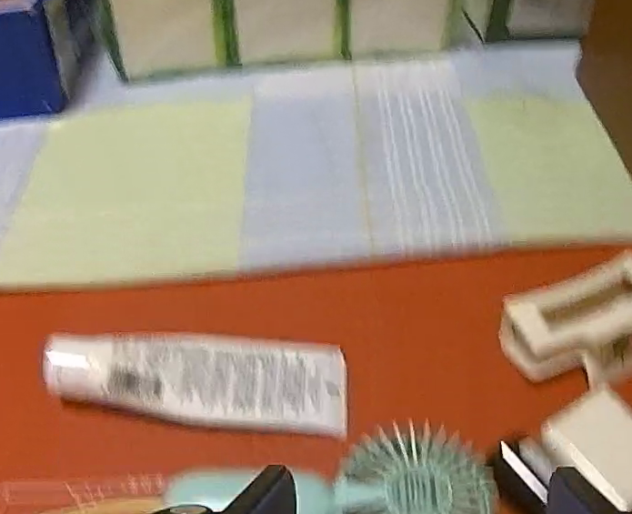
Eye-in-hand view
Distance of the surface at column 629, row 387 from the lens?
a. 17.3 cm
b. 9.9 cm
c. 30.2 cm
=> c
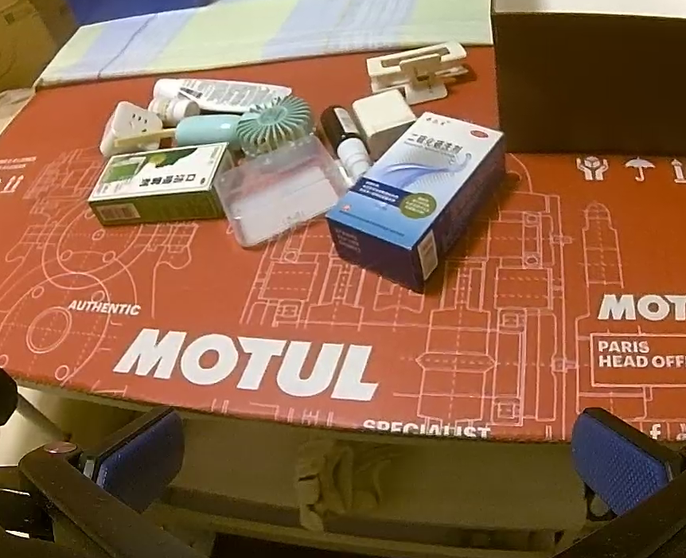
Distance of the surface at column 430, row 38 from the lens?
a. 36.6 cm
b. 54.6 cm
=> b
